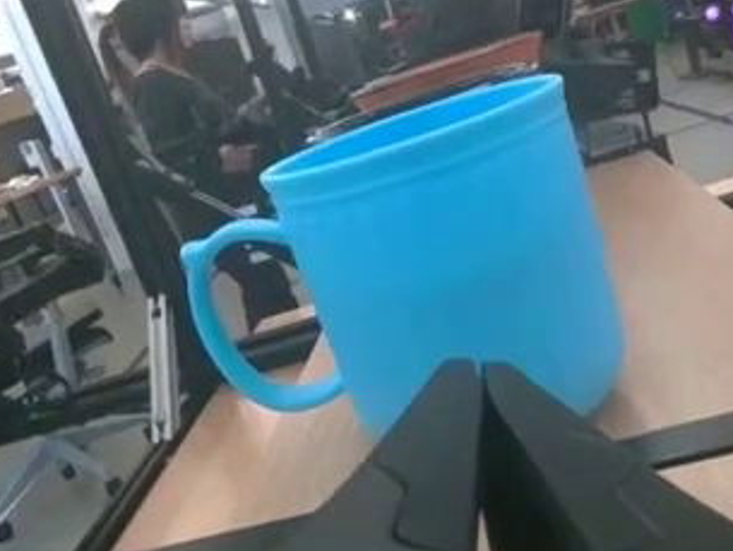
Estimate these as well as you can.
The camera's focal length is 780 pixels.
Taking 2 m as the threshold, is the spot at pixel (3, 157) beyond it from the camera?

yes

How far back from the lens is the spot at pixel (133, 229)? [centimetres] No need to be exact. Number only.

78

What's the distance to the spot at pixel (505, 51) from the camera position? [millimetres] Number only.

566

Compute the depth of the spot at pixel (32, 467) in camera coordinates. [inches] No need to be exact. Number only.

134

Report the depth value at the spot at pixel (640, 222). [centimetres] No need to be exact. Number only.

36

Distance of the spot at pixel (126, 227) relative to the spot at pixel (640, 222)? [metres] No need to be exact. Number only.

0.55

